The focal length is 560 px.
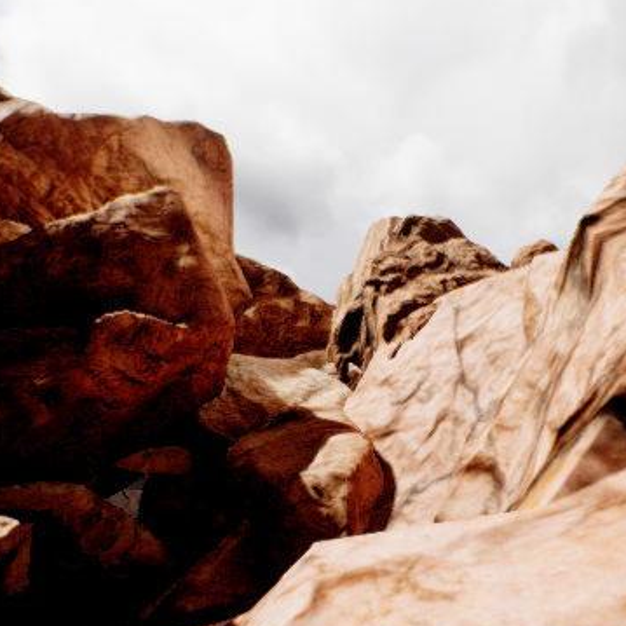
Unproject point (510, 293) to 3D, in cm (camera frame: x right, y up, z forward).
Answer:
(840, 76, 2316)

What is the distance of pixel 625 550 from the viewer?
3994 mm

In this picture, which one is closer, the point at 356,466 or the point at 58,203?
the point at 356,466

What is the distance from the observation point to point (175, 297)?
2460cm

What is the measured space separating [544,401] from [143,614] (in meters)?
18.5

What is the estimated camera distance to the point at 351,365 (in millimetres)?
31815

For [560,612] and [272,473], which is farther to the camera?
[272,473]

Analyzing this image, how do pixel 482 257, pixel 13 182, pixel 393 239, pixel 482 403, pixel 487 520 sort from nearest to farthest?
pixel 487 520 < pixel 482 403 < pixel 482 257 < pixel 13 182 < pixel 393 239

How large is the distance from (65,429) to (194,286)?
7638 mm

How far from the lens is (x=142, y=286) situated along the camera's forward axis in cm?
2472

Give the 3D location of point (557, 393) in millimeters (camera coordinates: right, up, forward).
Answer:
(3423, -1119, 7372)

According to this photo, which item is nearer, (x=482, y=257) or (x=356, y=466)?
(x=356, y=466)

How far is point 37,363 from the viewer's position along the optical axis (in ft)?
69.1

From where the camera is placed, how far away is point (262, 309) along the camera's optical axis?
144ft

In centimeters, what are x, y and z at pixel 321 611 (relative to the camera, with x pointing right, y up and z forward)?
(8, -276, 483)

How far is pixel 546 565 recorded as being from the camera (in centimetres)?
420

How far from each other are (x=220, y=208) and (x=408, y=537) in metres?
41.9

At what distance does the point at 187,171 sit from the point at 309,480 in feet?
91.6

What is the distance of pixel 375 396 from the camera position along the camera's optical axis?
25.5 metres

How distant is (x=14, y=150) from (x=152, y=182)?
770 centimetres

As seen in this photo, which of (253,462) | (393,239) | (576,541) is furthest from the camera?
(393,239)

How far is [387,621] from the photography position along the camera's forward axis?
4323mm

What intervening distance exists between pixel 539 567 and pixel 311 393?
25.8 m
